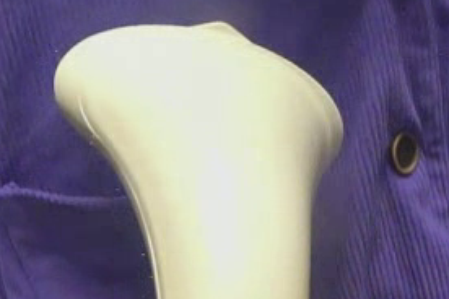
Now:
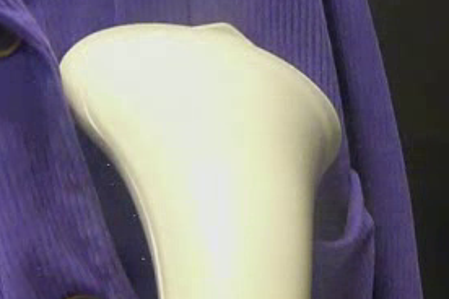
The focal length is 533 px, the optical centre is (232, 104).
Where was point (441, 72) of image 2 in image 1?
out of view
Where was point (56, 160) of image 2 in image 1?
[418, 20]
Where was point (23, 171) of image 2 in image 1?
[392, 26]
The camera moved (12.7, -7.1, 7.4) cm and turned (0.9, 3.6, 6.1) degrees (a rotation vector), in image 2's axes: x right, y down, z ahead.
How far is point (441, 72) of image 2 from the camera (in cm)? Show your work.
Match in image 1: out of view, so can't triangulate
Depth ~ 64.0 cm
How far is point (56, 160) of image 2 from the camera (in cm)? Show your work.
Match in image 1: (418, 20)
Lens distortion: too large to triangulate
Depth ~ 17.2 cm
